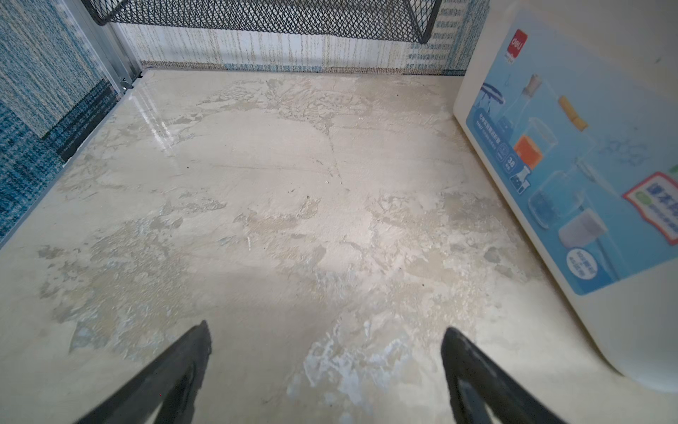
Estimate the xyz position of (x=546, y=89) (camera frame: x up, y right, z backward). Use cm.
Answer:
(7.6, 15.7, -16.8)

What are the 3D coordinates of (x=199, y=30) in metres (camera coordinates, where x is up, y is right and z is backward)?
(0.233, -0.180, -0.340)

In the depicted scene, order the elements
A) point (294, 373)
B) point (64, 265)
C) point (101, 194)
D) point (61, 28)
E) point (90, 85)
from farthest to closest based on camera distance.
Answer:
1. point (90, 85)
2. point (61, 28)
3. point (101, 194)
4. point (64, 265)
5. point (294, 373)

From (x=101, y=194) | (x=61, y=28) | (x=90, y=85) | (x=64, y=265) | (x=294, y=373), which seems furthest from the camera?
(x=90, y=85)

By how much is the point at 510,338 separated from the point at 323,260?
134 mm

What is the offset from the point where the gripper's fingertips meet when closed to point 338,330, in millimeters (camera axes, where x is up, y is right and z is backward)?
(-26, 9, -61)

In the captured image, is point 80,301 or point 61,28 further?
point 61,28

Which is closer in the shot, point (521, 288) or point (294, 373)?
point (294, 373)

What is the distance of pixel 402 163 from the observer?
0.812 ft

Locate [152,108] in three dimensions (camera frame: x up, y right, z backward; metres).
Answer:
(0.109, -0.210, -0.287)

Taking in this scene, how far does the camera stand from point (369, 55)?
37.4cm

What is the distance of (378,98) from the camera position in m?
0.320

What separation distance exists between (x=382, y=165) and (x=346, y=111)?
9.5 centimetres

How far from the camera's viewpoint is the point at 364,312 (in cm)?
16.2

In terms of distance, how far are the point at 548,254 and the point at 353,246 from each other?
145 mm

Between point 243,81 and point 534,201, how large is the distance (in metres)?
0.350

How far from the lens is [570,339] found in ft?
0.516

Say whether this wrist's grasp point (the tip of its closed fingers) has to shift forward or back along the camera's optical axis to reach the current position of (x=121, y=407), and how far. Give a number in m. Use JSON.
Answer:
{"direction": "back", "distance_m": 0.035}

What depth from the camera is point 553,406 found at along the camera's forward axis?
0.450ft

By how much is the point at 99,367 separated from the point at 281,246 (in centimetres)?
12.5

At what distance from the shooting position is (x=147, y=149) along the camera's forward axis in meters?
0.247

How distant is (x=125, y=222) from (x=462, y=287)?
270 millimetres

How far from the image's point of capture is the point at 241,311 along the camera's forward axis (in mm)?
160

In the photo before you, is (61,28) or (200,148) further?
(61,28)

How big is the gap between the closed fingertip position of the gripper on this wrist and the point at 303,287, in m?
0.078

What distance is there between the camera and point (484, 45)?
0.743 ft

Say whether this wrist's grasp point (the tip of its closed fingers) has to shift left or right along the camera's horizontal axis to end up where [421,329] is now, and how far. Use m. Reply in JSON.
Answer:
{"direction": "right", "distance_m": 0.064}
